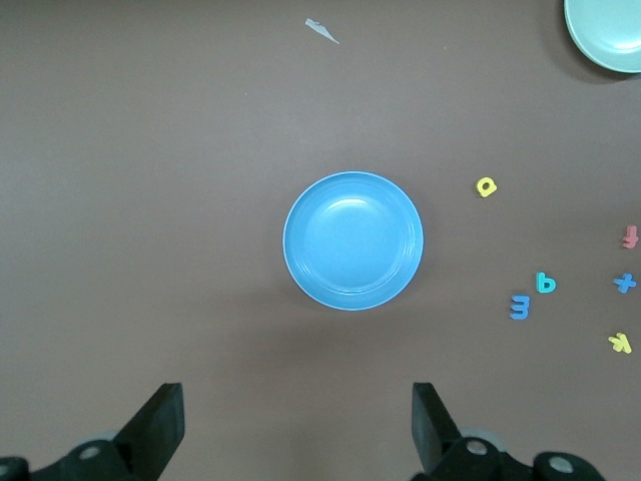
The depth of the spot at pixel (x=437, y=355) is 59.4 cm.
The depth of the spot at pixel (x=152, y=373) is 59.5 cm.
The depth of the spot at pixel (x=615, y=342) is 59.0 cm.
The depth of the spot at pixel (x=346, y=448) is 61.2 cm.
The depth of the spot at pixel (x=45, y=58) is 53.8 cm.
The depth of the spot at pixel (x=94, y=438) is 60.8 cm.
